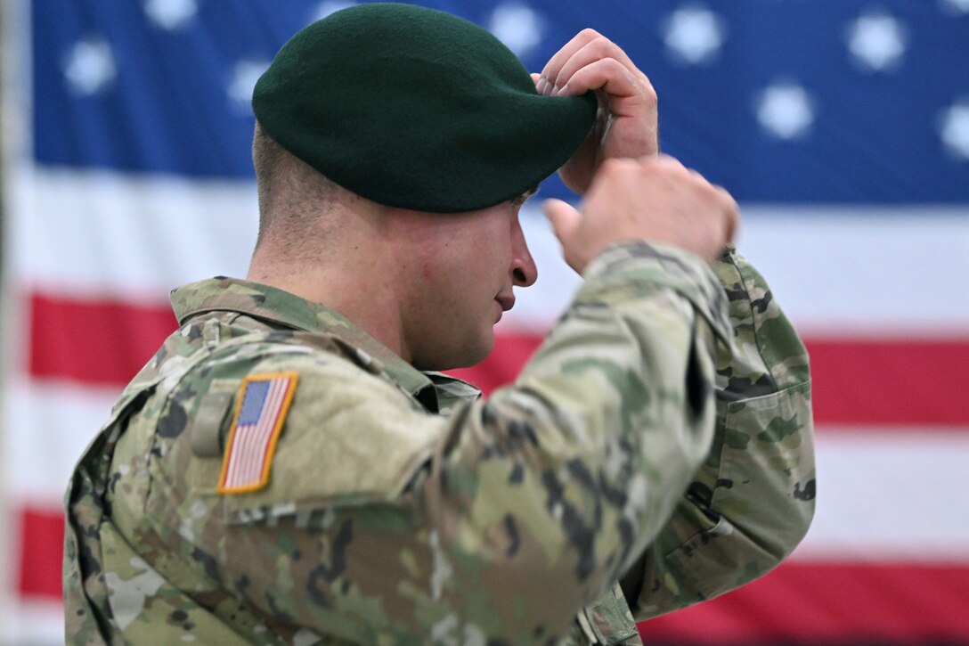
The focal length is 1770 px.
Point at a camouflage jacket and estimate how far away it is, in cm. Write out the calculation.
Position in the image: (448, 470)
Opposite edges: (69, 523), (808, 424)
Size in pixels = √((808 - 69)² + (523 - 424)²) = 746 px
True size ≈ 54.0 cm
Depth = focal length · true size / size in pixels = 1770 · 54.0 / 746 = 128.1 cm
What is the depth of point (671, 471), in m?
1.25
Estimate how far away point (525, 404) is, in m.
1.23
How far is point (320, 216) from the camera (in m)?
1.55
